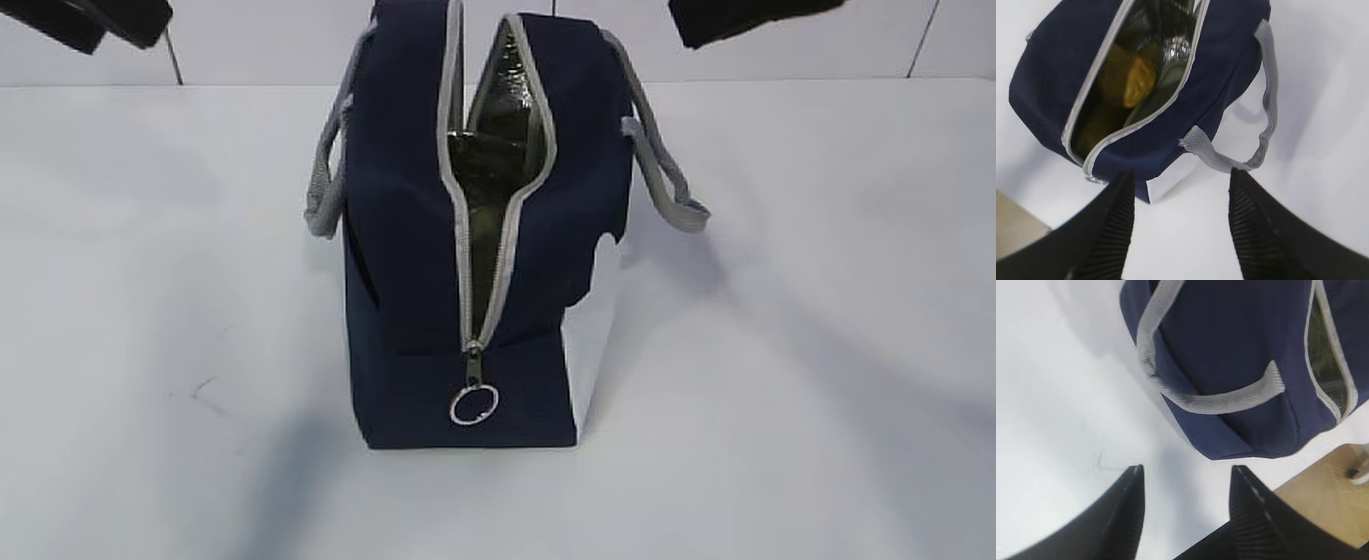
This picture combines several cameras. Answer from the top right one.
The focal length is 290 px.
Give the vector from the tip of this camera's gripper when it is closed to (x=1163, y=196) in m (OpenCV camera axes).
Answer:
(-0.027, 0.069, 0.280)

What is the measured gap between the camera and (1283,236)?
7.3 centimetres

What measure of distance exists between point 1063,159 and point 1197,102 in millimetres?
275

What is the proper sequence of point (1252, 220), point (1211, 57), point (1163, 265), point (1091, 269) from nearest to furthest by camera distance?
1. point (1091, 269)
2. point (1252, 220)
3. point (1211, 57)
4. point (1163, 265)

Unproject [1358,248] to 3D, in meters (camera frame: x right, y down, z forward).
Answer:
(0.228, 0.155, 0.375)

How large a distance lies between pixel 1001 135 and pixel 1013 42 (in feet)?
0.523

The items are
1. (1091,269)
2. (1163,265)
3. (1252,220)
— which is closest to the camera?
(1091,269)

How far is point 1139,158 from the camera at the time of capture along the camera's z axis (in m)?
0.223

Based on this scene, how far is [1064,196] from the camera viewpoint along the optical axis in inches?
15.94

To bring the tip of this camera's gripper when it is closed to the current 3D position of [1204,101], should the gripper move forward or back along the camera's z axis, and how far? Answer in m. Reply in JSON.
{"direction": "forward", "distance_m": 0.108}

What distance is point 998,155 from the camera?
0.424 metres

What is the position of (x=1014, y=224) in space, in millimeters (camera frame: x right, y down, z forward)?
(-234, 132, 398)

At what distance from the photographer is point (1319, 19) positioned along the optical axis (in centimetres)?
47.3

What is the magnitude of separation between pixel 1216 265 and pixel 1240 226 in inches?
12.01

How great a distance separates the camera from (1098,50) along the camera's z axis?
9.20 inches

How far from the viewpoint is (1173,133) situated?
22.4cm

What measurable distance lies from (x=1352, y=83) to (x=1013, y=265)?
0.491 meters

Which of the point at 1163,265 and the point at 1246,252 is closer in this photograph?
the point at 1246,252

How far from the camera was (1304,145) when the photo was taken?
41.7 cm

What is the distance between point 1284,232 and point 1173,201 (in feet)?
1.098

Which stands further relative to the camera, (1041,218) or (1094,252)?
(1041,218)

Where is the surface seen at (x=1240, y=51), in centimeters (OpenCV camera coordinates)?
(4.7, -6.5, 24.0)

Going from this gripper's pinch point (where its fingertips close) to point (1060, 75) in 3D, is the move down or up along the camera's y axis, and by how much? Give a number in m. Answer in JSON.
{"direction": "up", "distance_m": 0.067}

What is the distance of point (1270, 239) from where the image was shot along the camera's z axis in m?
0.075

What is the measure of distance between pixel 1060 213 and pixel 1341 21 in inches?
20.53

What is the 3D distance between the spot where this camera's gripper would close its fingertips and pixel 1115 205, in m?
0.037

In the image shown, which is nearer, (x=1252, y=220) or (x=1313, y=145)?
(x=1252, y=220)
